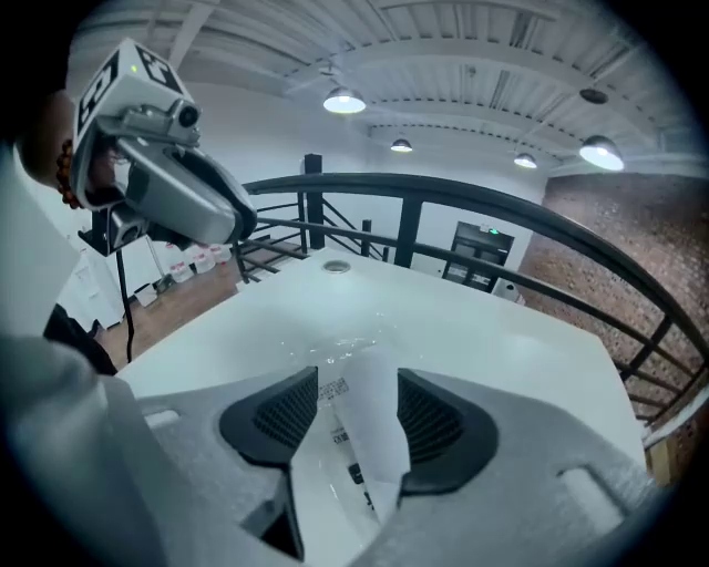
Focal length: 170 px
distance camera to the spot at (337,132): 3.38 meters
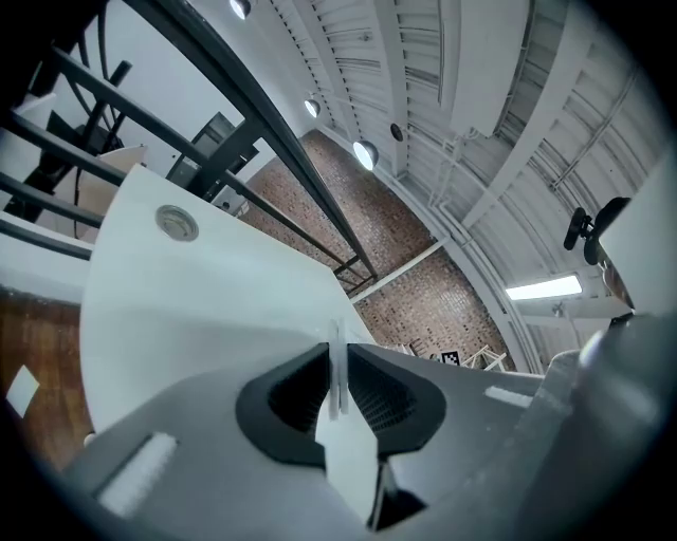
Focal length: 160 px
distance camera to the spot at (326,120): 4.55 meters
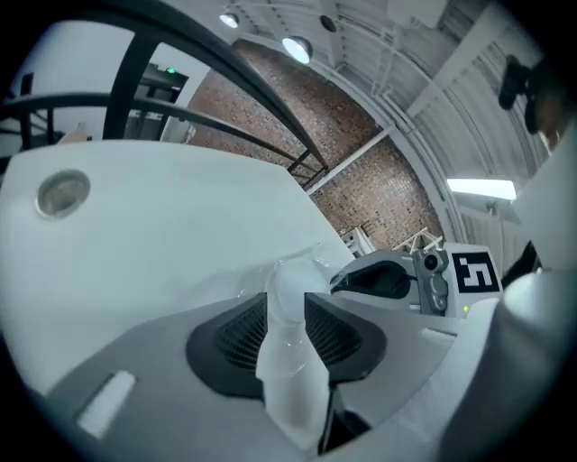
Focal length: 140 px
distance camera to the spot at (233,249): 0.18 meters
